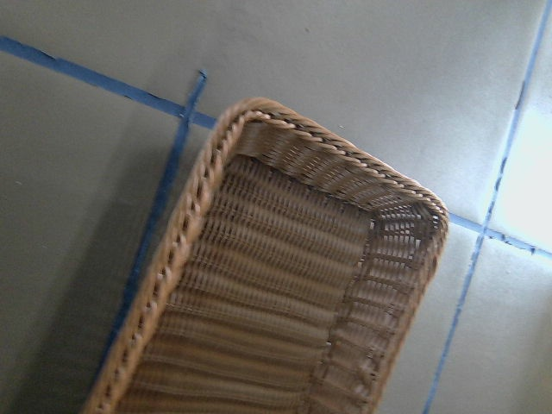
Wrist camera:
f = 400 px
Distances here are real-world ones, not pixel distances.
Pixel (231, 211) and pixel (364, 41) are 21 centimetres apart.
Pixel (150, 25) is at a depth of 30 centimetres.
From where the picture was taken, pixel (466, 105) is about 46 centimetres away.
Looking at pixel (228, 203) and pixel (364, 41), the camera sits closer to pixel (228, 203).
The depth of pixel (307, 129) is 29 centimetres.
The estimated distance from pixel (228, 203) to pixel (466, 105) is 31 centimetres.
